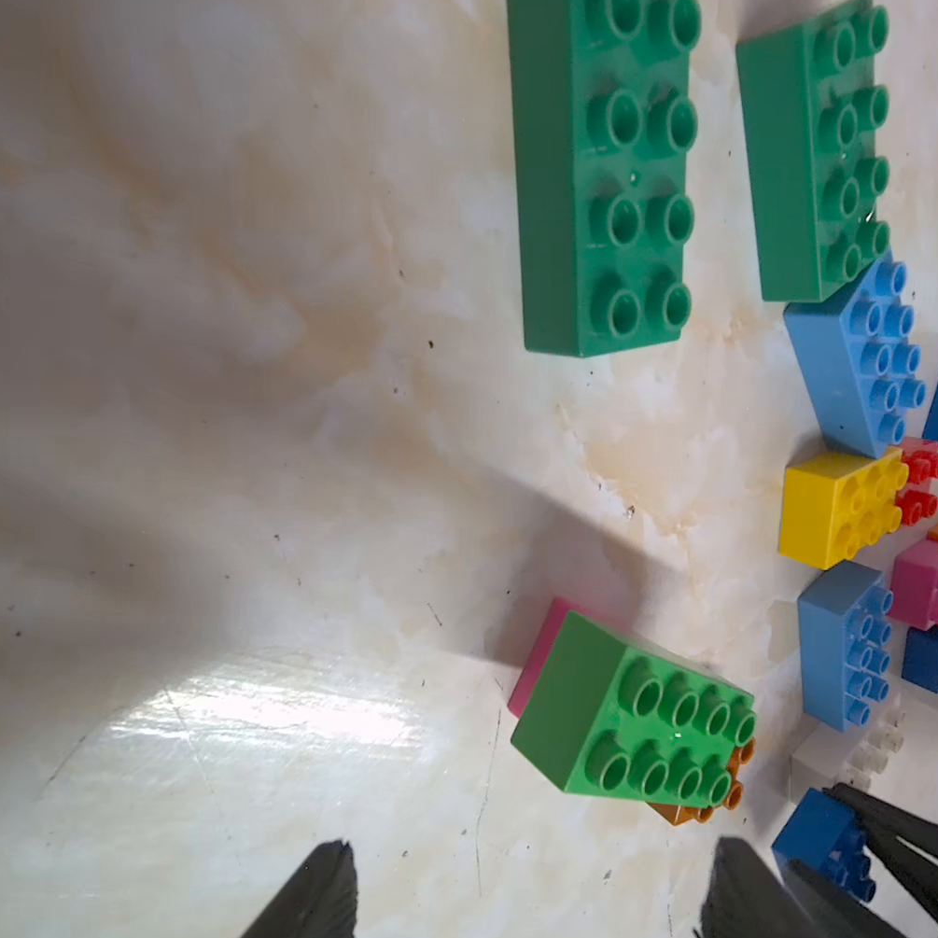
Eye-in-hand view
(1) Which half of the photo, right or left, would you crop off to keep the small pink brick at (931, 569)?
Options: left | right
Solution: left
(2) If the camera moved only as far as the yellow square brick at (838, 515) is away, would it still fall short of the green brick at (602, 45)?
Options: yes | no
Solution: no
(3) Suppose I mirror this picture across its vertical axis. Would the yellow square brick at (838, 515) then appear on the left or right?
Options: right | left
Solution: left
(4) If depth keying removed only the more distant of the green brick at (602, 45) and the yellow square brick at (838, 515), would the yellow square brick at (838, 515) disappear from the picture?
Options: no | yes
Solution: yes
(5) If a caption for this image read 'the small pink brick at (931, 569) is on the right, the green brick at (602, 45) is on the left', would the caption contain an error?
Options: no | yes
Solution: no
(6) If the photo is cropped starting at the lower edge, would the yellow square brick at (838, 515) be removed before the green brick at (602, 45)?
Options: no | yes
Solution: yes
